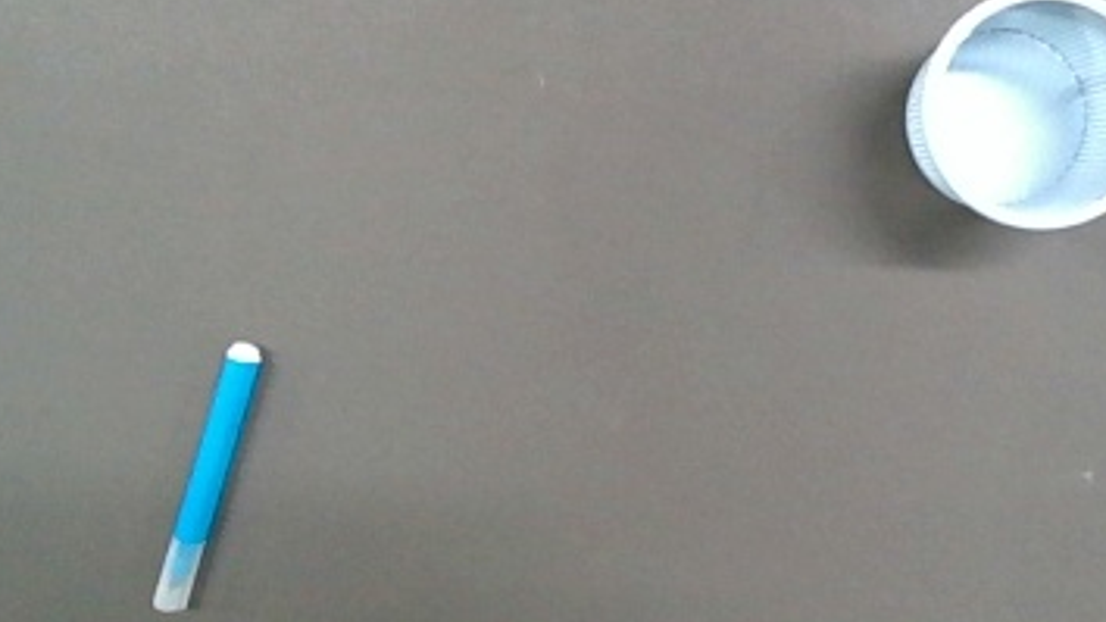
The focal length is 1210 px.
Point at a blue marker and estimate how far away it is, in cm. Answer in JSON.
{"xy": [245, 361], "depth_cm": 55.0}
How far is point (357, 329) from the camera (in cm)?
55.9
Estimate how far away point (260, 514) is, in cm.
56.8
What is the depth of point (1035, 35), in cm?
51.1
